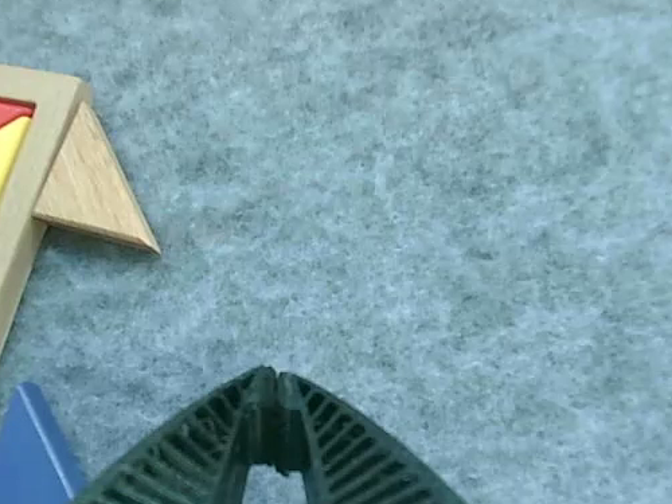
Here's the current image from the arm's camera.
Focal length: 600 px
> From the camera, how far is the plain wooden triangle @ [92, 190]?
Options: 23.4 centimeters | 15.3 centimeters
15.3 centimeters
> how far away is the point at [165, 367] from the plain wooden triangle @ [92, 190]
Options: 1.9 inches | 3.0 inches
1.9 inches
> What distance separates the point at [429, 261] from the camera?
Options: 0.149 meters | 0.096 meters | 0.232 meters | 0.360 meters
0.149 meters
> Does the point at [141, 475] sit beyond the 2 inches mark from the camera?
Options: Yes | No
Yes
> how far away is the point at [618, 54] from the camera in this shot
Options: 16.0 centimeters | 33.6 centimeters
16.0 centimeters
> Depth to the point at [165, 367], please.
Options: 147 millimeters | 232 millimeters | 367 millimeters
147 millimeters
